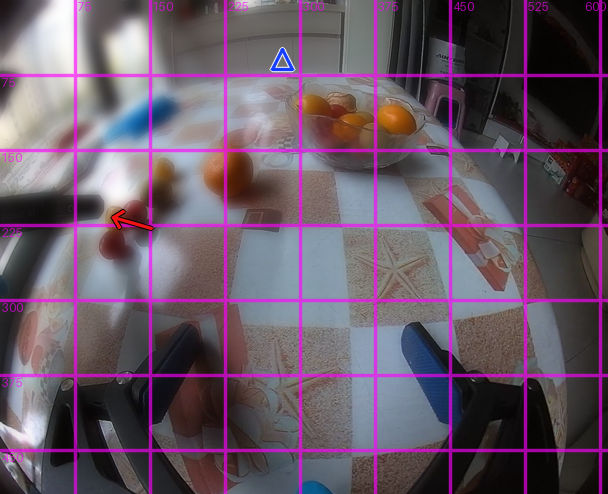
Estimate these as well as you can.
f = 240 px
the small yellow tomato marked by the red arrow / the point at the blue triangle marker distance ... 60.1in
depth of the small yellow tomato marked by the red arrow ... 5.8in
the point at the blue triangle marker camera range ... 45.4in
